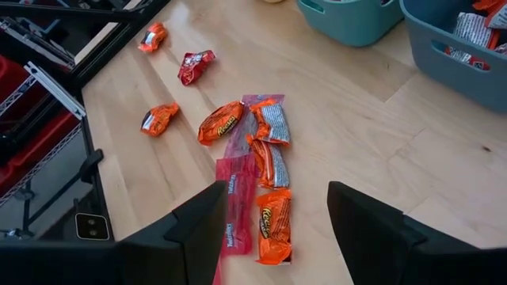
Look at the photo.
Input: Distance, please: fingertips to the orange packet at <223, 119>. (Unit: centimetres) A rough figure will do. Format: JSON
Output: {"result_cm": 24}
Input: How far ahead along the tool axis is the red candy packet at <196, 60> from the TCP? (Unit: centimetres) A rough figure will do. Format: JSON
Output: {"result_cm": 34}
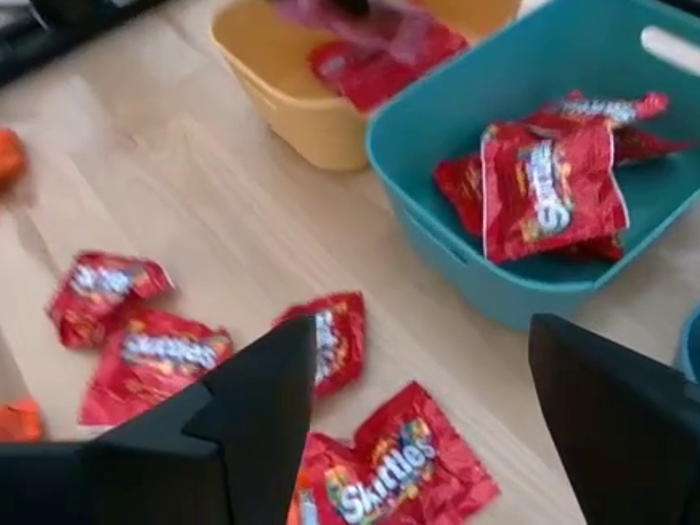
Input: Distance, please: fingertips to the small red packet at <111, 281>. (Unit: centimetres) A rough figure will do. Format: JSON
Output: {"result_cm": 27}
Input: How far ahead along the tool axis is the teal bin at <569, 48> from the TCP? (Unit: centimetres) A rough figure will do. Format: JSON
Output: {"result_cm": 27}
